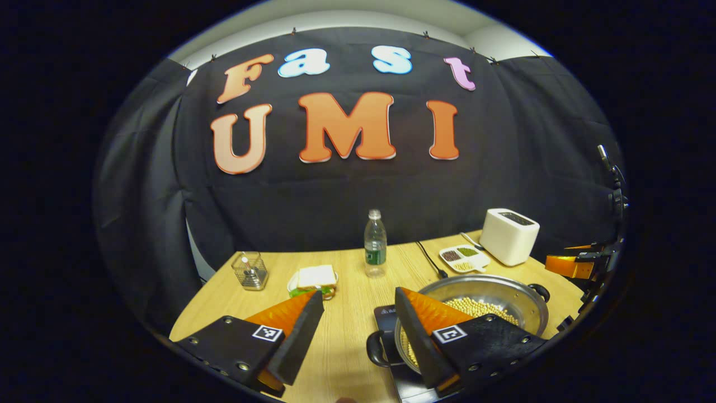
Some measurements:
the point at (314, 245) further from lens than the point at (344, 287)
=> yes
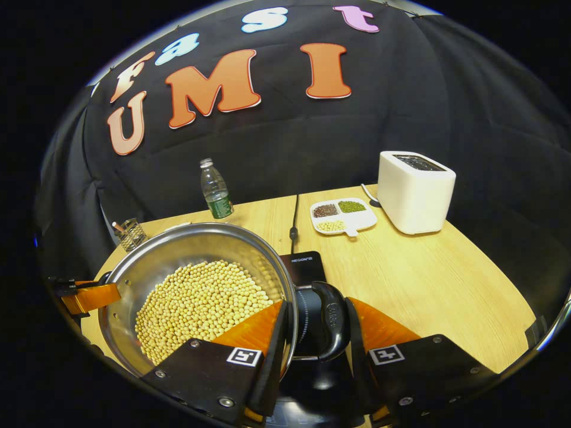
the point at (293, 99) further from lens than the point at (442, 241)
=> yes
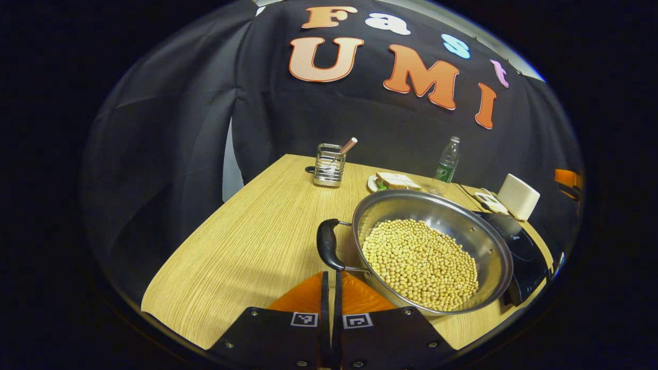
the point at (433, 215) further from lens than the point at (417, 260)
=> yes
